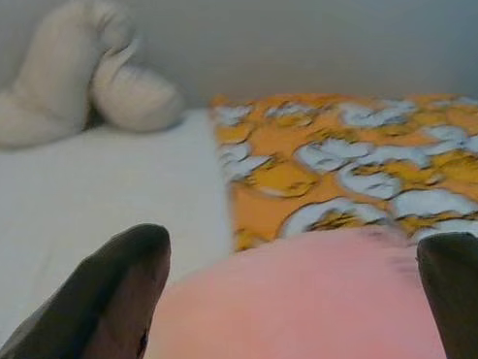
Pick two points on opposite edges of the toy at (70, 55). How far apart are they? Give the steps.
True size ≈ 27.6 cm
Edge pixels: (64, 4), (80, 131)
Size in the image = sqrt((80 - 64)^2 + (131 - 4)^2) = 128 px
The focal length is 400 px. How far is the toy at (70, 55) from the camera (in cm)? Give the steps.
Depth = focal length * true size / size in the image = 400 * 27.6 / 128 = 86.2 cm
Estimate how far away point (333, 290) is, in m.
0.261
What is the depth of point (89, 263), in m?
0.078
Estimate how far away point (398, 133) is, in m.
0.899
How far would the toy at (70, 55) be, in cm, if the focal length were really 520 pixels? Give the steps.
Depth = focal length * true size / size in the image = 520 * 27.6 / 128 = 112.1 cm
